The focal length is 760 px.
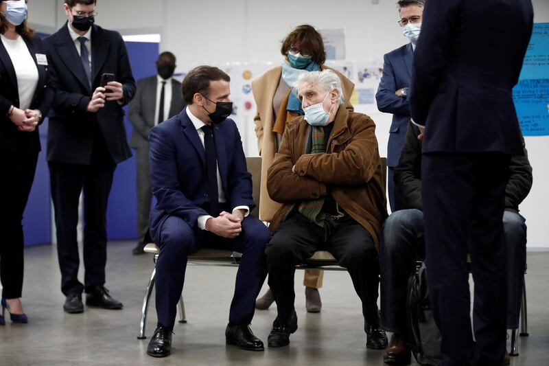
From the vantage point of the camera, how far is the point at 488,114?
2.58m

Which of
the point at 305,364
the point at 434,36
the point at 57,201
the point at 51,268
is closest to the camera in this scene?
the point at 434,36

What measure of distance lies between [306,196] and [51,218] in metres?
5.84

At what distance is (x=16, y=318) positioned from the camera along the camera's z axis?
4176mm

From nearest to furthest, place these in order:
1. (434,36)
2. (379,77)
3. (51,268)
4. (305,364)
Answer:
1. (434,36)
2. (305,364)
3. (51,268)
4. (379,77)

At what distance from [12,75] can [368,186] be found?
2.05 metres

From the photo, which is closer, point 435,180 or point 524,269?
point 435,180

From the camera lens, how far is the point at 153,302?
484 centimetres

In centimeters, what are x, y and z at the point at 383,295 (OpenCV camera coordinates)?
(47, 49, 327)

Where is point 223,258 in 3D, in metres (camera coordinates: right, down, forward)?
(-0.25, 0.37, 3.70)

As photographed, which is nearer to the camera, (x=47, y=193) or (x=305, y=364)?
(x=305, y=364)

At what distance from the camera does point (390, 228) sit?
3.32 meters

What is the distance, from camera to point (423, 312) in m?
3.05

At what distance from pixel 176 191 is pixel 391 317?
118 cm

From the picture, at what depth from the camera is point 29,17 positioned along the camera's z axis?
828 centimetres

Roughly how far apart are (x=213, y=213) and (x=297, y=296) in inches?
60.3

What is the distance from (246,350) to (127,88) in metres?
1.92

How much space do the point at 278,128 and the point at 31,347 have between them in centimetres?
174

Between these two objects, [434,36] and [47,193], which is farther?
[47,193]

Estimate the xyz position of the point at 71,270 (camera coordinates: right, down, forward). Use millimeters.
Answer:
(-1208, 519, 4500)

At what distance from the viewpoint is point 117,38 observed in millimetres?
4707

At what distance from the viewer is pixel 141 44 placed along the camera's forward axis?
28.6 ft

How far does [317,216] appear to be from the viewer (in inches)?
142
